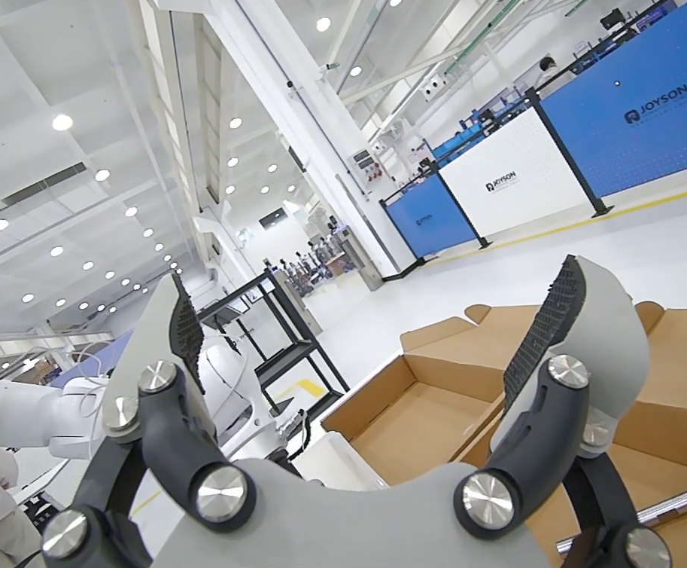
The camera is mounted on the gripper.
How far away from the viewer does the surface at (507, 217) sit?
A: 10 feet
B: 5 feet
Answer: A
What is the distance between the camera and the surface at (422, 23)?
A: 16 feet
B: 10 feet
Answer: A
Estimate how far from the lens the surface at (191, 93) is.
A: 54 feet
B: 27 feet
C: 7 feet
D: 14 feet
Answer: D
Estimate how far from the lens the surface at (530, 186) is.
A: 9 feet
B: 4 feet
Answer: A
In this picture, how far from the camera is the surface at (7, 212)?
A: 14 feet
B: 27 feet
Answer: A
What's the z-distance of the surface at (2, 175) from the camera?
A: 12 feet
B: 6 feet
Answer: A
